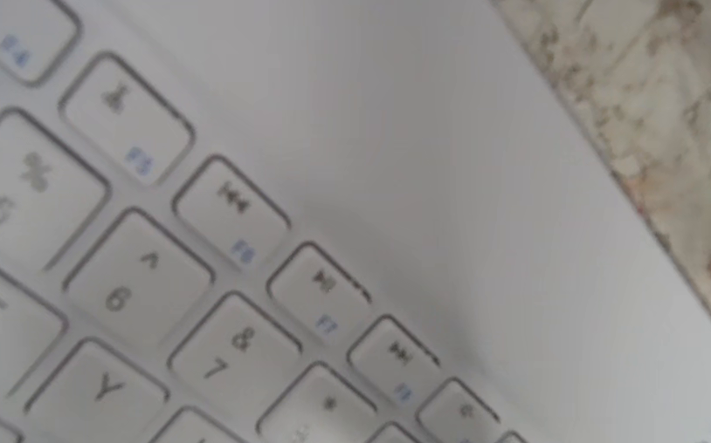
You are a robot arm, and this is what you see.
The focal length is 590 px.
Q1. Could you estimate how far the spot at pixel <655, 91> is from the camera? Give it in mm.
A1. Looking through the camera, the spot at pixel <655, 91> is about 95 millimetres away.

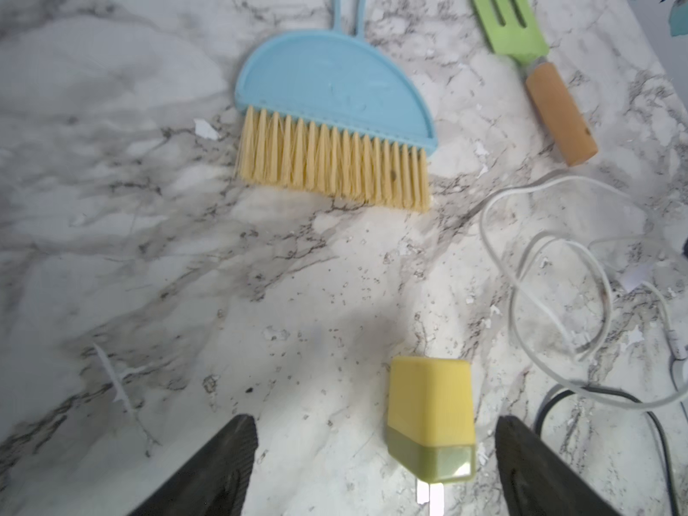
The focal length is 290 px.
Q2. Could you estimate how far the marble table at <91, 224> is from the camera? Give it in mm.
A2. Looking through the camera, the marble table at <91, 224> is about 139 millimetres away.

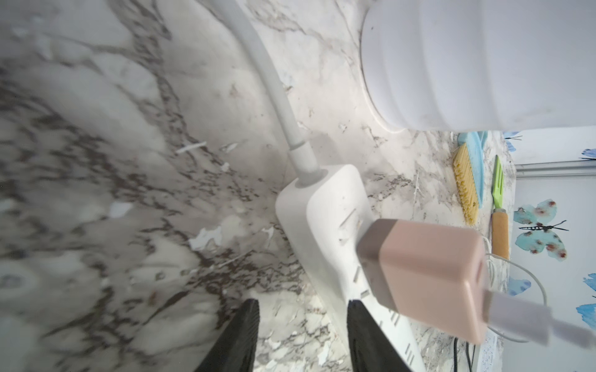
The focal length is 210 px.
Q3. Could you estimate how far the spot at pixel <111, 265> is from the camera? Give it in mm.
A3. Looking through the camera, the spot at pixel <111, 265> is about 70 millimetres away.

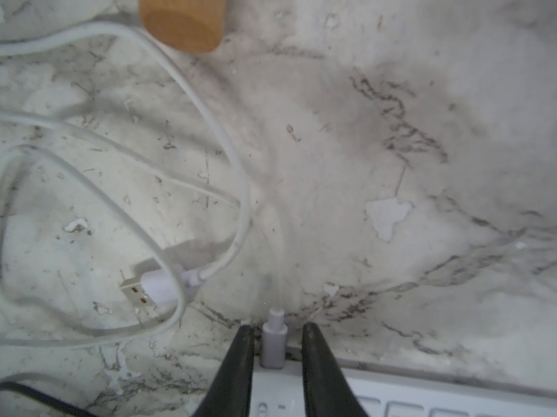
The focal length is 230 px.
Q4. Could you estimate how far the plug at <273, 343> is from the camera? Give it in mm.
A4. Looking through the camera, the plug at <273, 343> is about 94 millimetres away.

